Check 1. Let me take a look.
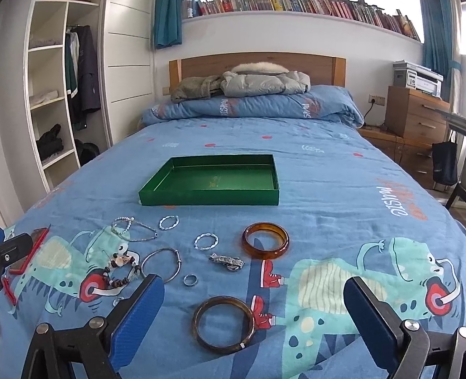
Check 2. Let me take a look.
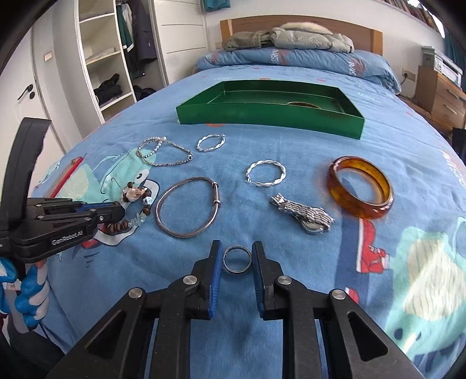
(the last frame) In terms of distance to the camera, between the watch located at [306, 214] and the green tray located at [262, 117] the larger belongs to the green tray.
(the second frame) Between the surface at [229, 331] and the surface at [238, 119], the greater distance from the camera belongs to the surface at [238, 119].
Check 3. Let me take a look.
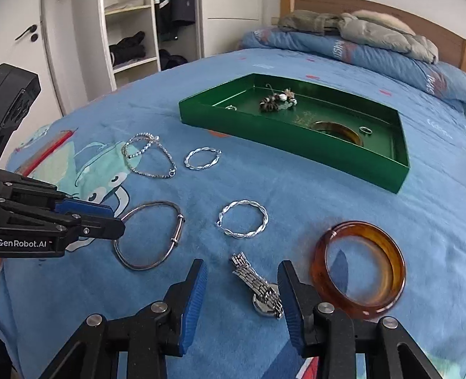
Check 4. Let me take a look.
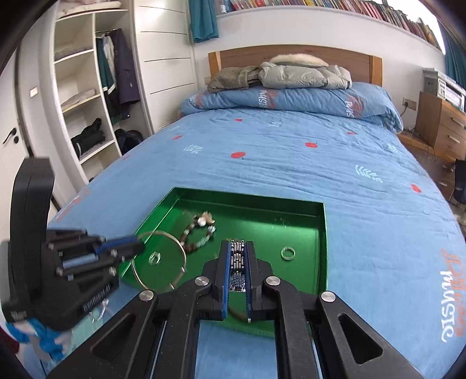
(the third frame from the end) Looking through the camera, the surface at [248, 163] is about 19.1 cm away.
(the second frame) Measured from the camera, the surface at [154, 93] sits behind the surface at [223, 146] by 45.2 cm.
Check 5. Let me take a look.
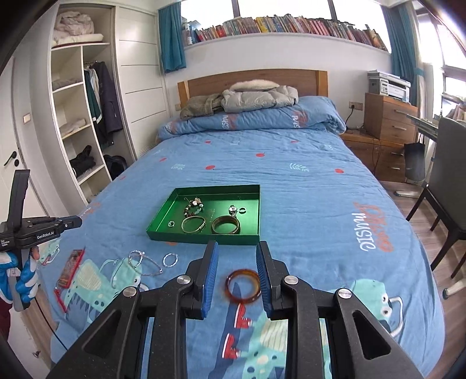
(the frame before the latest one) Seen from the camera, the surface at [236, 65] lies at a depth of 129.5 cm.
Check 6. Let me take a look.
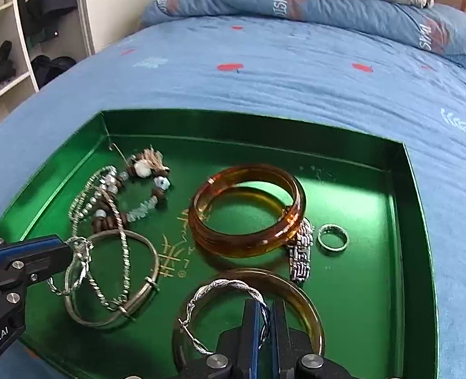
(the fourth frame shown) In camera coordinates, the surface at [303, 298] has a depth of 6.4 cm.
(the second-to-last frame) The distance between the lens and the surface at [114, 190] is 75.1 cm.
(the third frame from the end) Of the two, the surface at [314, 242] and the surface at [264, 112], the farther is the surface at [264, 112].
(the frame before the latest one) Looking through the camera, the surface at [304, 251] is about 37.1 cm away.
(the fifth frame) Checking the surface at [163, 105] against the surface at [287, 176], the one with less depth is the surface at [287, 176].
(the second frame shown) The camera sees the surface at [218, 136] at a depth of 23.9 cm.
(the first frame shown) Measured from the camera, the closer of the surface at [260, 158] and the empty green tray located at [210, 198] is the empty green tray located at [210, 198].
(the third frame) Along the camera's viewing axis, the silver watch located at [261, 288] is 12.6 cm out.
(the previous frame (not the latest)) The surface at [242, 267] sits 35.6 cm from the camera.
